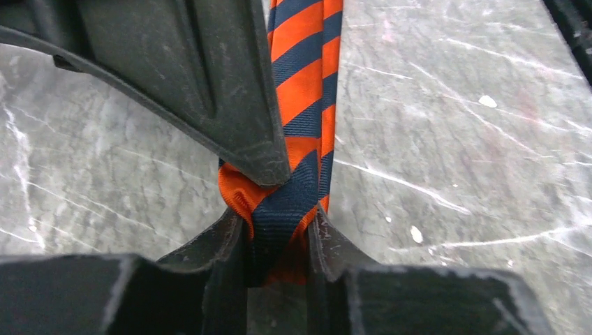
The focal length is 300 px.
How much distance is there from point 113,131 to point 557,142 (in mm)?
266

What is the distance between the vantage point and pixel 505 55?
0.211m

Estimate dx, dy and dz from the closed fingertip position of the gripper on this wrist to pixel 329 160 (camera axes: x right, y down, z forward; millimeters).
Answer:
(25, -22, 19)

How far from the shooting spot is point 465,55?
8.30 inches

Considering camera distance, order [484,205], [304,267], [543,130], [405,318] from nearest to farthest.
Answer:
[405,318]
[304,267]
[484,205]
[543,130]

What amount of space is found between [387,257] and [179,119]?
0.373ft

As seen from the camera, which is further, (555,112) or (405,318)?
(555,112)

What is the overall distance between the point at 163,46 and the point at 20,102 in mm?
159

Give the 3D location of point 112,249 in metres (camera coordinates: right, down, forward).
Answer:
(-0.090, 0.039, 0.147)

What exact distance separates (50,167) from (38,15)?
114mm

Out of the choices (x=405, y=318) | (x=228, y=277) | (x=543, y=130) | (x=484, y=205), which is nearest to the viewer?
(x=405, y=318)

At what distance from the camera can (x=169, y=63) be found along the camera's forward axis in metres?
0.096

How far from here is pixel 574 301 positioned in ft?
0.460

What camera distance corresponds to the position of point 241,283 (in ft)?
0.311

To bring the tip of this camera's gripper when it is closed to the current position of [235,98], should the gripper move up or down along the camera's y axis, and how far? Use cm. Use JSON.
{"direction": "up", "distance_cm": 4.1}

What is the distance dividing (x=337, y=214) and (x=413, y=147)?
2.47 inches

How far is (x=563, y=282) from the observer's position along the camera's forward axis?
144 mm

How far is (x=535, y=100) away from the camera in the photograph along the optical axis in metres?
0.194

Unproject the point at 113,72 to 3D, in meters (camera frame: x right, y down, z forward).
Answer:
(-0.057, -0.031, 0.094)

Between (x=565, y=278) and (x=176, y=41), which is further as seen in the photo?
(x=565, y=278)

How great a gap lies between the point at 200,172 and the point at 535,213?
0.596ft

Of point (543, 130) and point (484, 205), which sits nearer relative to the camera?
point (484, 205)

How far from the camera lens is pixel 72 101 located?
0.187 metres

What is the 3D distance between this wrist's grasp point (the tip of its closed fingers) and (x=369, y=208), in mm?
46

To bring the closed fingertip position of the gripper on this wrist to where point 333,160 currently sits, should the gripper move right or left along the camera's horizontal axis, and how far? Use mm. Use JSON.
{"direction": "right", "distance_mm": 28}

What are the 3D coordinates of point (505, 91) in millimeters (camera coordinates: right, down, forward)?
(138, -52, 197)

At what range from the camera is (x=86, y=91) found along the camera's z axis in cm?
19.1
